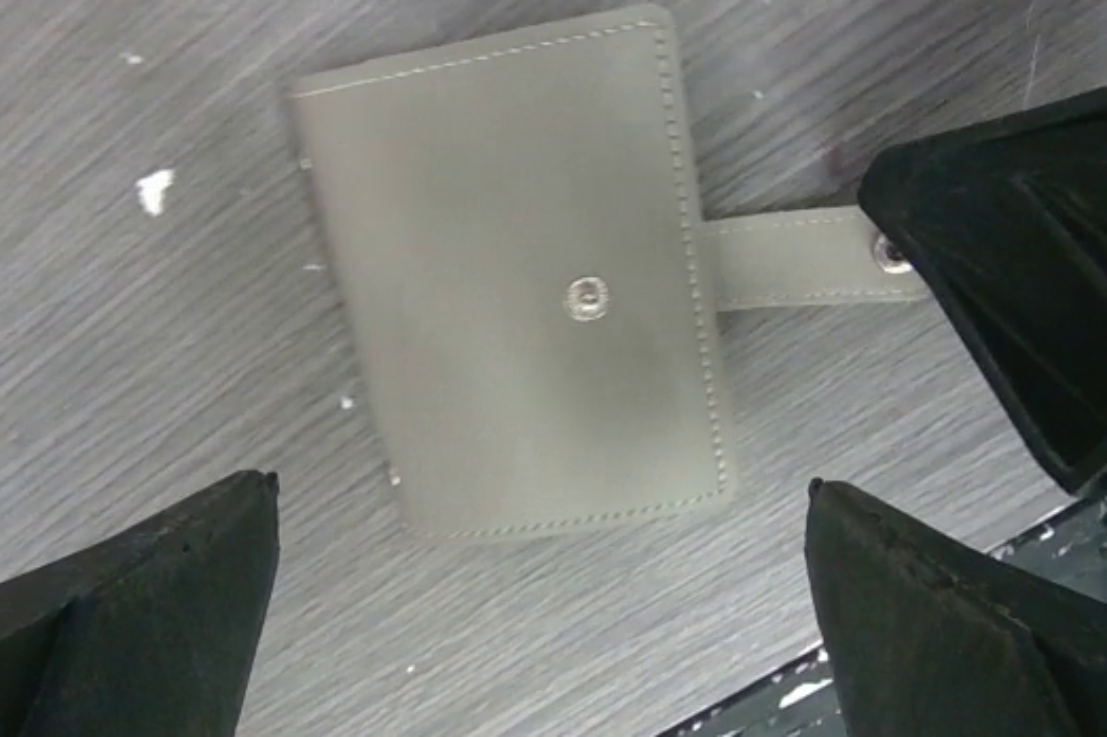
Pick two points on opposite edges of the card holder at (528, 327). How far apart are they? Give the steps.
True size ~ 10.3 cm
Edges: (562, 23), (680, 512)
Size in pixels = sqrt((680 - 562)**2 + (512 - 23)**2) = 503 px
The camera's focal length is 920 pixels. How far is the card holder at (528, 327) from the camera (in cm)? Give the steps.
Distance = focal length * true size / size in pixels = 920 * 10.3 / 503 = 18.8 cm
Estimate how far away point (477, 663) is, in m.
0.24
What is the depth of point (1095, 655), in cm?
7.3
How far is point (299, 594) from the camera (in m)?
0.24
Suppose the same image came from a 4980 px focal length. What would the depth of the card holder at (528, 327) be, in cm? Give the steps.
Distance = focal length * true size / size in pixels = 4980 * 10.3 / 503 = 102.0 cm
